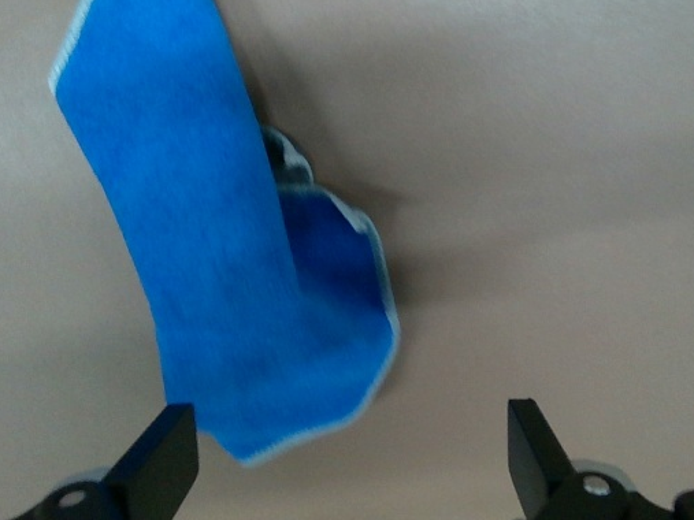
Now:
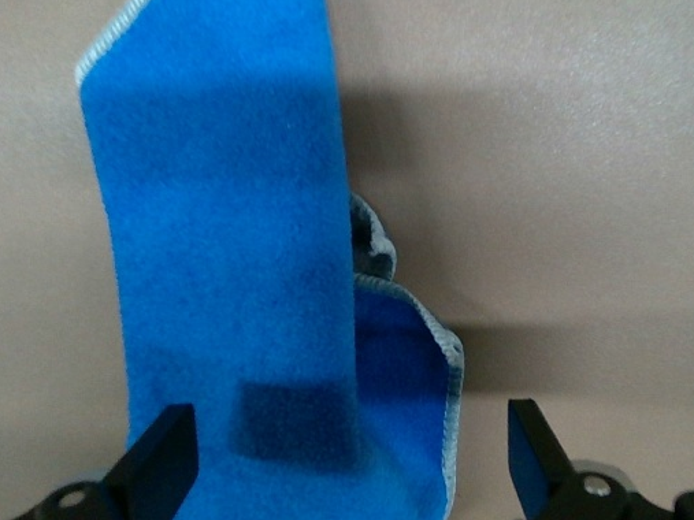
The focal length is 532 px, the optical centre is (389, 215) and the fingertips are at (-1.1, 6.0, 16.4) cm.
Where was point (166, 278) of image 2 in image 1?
[151, 215]
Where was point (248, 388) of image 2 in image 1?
[219, 271]
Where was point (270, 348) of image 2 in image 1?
[226, 242]
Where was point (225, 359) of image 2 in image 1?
[201, 258]
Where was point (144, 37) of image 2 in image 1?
[89, 48]
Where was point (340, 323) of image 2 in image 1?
[268, 215]
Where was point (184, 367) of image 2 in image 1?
[179, 275]
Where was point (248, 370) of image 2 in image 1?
[217, 260]
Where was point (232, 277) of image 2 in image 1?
[191, 201]
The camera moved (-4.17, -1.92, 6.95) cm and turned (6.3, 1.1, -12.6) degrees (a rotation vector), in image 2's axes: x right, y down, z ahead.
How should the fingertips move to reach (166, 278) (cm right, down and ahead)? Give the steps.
Match in image 1: (151, 215)
Lens distortion: small
Corrected for the turn = (151, 215) rotated by (-6.3, -1.1, 12.6) degrees = (138, 220)
Disparity in y = 220 - 278 = -58 px
Pixels from centre = 220 - 215 = 5 px
Depth = (focal length × move down - pixels from centre × move ahead) / disparity = (532 × (-1.92) - 5 × 6.95) / (-58) = (-1021.44 - 34.75) / (-58) = -1056.19 / (-58) = 18.2 cm
Right of the camera = (x - centre x) × depth / focal length = (166 - 389) × 18.2 / 532 = -7.6 cm
Down from the camera = (y - centre y) × depth / focal length = (278 - 215) × 18.2 / 532 = 2.2 cm
From the fingertips = (right, down, depth) - fingertips = (-7.6, 2.2, 18.2) - (-1.1, 6.0, 16.4) = (-6.5, -3.8, 1.8) cm
Is that point where the fingertips would close? no
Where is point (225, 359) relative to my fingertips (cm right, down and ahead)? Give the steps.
Match in image 1: (201, 258)
Lens distortion: small
Corrected for the turn = (201, 258) rotated by (-6.3, -1.1, 12.6) degrees = (176, 273)
Disparity in y = 273 - 359 = -86 px
Pixels from centre = 273 - 215 = 58 px
Depth = (focal length × move down - pixels from centre × move ahead) / disparity = (532 × (-1.92) - 58 × 6.95) / (-86) = (-1021.44 - 403.1) / (-86) = -1424.54 / (-86) = 16.6 cm
Right of the camera = (x - centre x) × depth / focal length = (225 - 389) × 16.6 / 532 = -5.1 cm
Down from the camera = (y - centre y) × depth / focal length = (359 - 215) × 16.6 / 532 = 4.5 cm
From the fingertips = (right, down, depth) - fingertips = (-5.1, 4.5, 16.6) - (-1.1, 6.0, 16.4) = (-4.0, -1.5, 0.2) cm
Is that point where the fingertips would close? maybe
